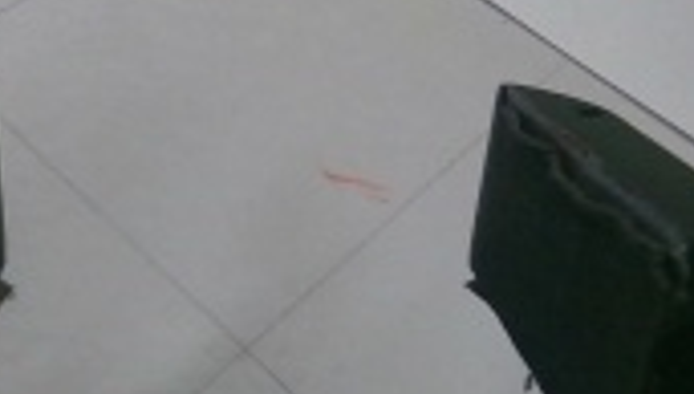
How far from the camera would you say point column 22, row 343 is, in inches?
It's roughly 5.5in from the lens.

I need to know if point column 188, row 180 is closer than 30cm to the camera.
yes

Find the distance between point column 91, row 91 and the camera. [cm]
About 17.3cm from the camera.

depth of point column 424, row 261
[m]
Point column 424, row 261 sits about 0.164m away.

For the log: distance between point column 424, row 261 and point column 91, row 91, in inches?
I'd say 2.9in.

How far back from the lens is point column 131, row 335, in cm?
It's roughly 14.4cm from the lens.

